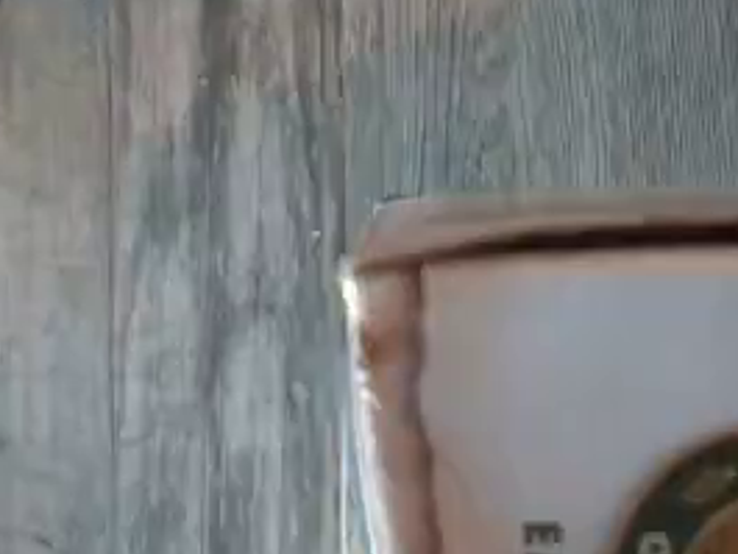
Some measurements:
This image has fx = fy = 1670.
estimated depth of the point at (168, 469)	50 centimetres.
the point at (68, 324) distance to camera	50 centimetres.
depth of the point at (407, 84)	50 centimetres.
the point at (324, 4) camera depth	50 centimetres.
